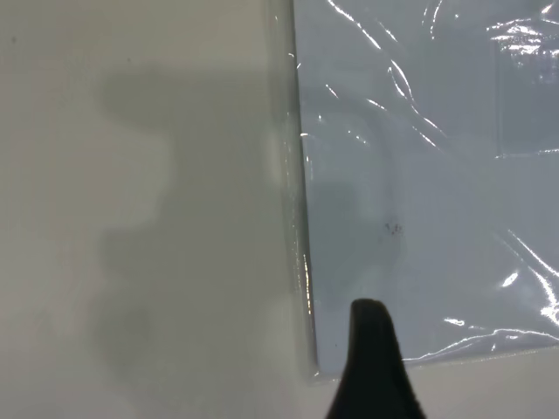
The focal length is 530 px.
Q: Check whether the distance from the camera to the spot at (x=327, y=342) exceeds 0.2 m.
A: Yes.
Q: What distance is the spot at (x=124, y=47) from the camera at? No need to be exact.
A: Around 0.27 m.
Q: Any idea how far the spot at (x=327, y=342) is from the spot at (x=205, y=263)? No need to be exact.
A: Around 0.08 m.
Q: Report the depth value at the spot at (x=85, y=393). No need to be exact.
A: Around 0.29 m.
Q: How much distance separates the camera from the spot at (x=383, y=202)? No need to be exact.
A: Around 0.30 m.
